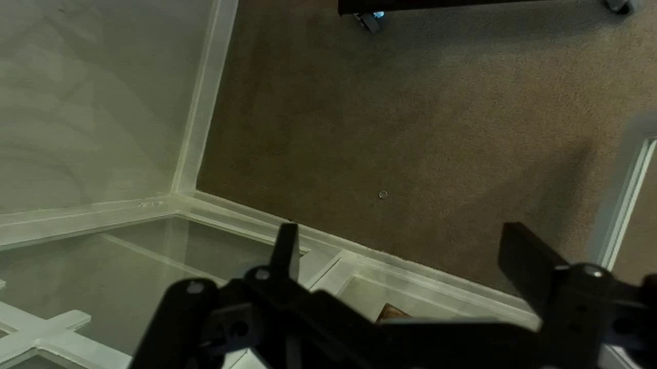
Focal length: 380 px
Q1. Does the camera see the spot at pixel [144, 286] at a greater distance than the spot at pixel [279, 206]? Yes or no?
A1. No

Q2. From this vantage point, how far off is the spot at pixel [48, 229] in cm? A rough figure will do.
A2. 69

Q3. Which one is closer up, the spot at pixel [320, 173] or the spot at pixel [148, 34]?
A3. spot at pixel [148, 34]

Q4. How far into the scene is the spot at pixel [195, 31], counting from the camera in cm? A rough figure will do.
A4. 101

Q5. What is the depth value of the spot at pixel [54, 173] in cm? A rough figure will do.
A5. 75

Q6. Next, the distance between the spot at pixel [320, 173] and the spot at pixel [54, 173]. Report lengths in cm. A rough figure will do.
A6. 61

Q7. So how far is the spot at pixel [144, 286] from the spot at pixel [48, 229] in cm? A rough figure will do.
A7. 24

